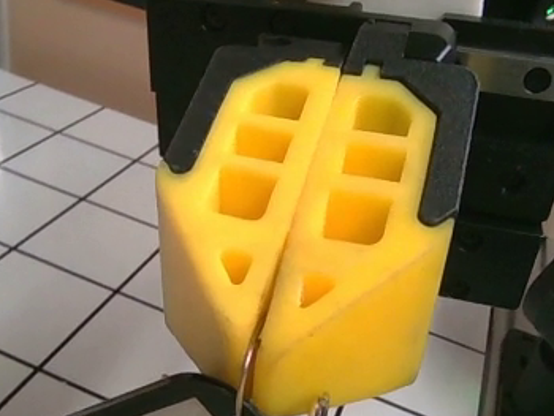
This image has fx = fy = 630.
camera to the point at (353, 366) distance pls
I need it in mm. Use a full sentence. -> Along the camera's viewing axis, the point at (353, 366) is 96 mm out.
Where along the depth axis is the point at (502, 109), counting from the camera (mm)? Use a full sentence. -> Looking through the camera, the point at (502, 109) is about 148 mm away.
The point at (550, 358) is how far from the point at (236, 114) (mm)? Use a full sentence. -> The distance from the point at (236, 114) to the point at (550, 358) is 380 mm.
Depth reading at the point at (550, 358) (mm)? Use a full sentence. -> The estimated depth of the point at (550, 358) from the camera is 419 mm.
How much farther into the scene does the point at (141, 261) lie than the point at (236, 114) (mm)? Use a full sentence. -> Depth-wise, the point at (141, 261) exceeds the point at (236, 114) by 426 mm.
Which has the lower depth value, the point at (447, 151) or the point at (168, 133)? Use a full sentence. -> Measured from the camera, the closer of the point at (447, 151) and the point at (168, 133) is the point at (447, 151).
